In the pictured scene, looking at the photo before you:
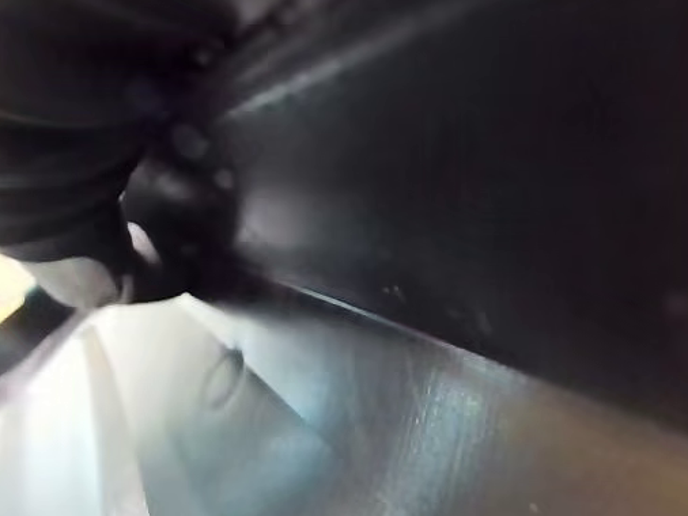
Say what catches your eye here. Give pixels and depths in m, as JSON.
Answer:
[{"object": "bin wall", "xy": [286, 482], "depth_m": 0.060}]

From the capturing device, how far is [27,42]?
0.04 m

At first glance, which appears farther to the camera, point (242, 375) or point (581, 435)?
point (242, 375)

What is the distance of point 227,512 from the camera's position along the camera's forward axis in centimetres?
6.0

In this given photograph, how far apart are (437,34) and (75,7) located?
3.5 centimetres

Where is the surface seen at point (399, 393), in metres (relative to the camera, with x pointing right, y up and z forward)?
(0.008, -0.019, 0.059)

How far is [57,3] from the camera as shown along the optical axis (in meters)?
0.04

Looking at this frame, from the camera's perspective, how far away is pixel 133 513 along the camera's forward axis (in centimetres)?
6.7

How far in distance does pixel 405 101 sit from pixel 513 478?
0.04 m

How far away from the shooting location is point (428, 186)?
5.1 centimetres

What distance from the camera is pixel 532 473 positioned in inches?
1.78

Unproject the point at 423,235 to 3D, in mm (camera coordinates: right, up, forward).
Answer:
(10, 3, 54)

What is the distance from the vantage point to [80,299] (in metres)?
0.08

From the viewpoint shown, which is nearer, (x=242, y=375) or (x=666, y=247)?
(x=666, y=247)

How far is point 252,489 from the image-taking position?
0.202ft
